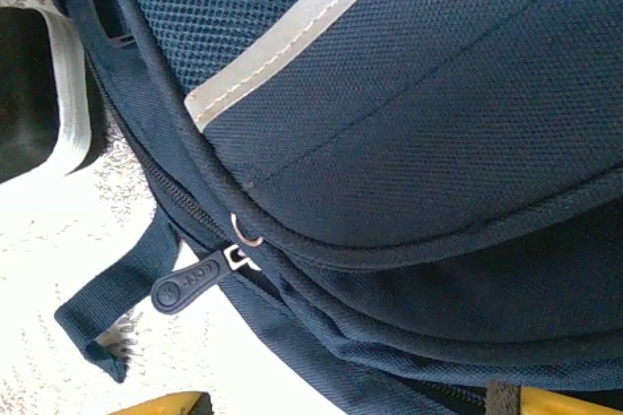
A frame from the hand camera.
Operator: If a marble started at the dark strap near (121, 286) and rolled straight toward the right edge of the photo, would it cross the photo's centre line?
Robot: Yes
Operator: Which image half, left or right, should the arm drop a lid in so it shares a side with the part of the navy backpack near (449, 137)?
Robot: Right
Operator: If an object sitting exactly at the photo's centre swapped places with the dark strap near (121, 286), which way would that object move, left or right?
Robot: Left
